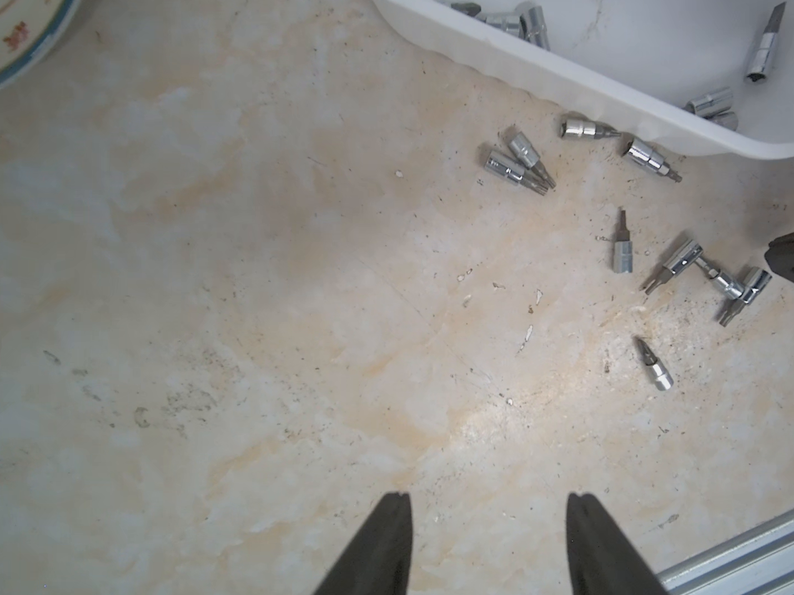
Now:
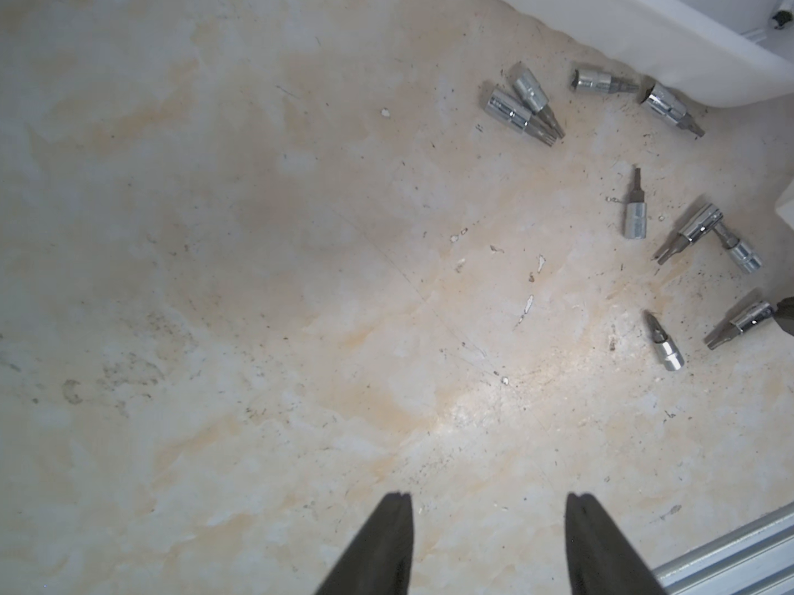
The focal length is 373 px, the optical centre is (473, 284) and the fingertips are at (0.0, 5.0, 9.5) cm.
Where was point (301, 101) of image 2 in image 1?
[327, 168]
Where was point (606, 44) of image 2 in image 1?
[586, 110]
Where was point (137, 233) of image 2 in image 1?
[194, 284]
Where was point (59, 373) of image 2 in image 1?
[131, 402]
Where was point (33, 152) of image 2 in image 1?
[113, 221]
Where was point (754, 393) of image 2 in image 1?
[744, 409]
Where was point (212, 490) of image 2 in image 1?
[257, 501]
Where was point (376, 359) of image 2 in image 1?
[395, 385]
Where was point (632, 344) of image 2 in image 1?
[625, 366]
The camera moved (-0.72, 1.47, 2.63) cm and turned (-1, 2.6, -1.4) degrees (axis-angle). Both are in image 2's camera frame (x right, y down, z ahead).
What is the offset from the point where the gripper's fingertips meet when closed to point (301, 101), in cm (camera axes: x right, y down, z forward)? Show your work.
Same point in image 1: (327, 168)
Lens distortion: small
Corrected for the turn = (327, 168) rotated by (1, -2.6, 1.4) degrees = (309, 155)
Parallax in y = 155 - 101 = 54 px
Pixels from centre = 155 - 284 = -129 px
Depth = (focal length * move down - pixels from centre * move ahead) / parallax = (373 * 1.47 - (-129) * 2.63) / 54 = (548.31 - (-339.27)) / 54 = 887.58 / 54 = 16.4 cm
Right of the camera: about -7.6 cm
Down from the camera: about -7.6 cm
From the fingertips = (right, down, depth) - fingertips = (-7.6, -7.6, 16.4) - (0.0, 5.0, 9.5) = (-7.6, -12.6, 6.9) cm
Is that point where the fingertips would close? no
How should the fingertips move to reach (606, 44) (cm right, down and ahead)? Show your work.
Same point in image 1: (586, 110)
Lens distortion: small
Corrected for the turn = (586, 110) rotated by (1, -2.6, 1.4) degrees = (573, 107)
Parallax in y = 107 - 44 = 63 px
Pixels from centre = 107 - 284 = -177 px
Depth = (focal length * move down - pixels from centre * move ahead) / parallax = (373 * 1.47 - (-177) * 2.63) / 63 = (548.31 - (-465.51)) / 63 = 1013.82 / 63 = 16.1 cm
Right of the camera: about 5.7 cm
Down from the camera: about -9.8 cm
From the fingertips = (right, down, depth) - fingertips = (5.7, -9.8, 16.1) - (0.0, 5.0, 9.5) = (5.7, -14.8, 6.6) cm
Is that point where the fingertips would close? no
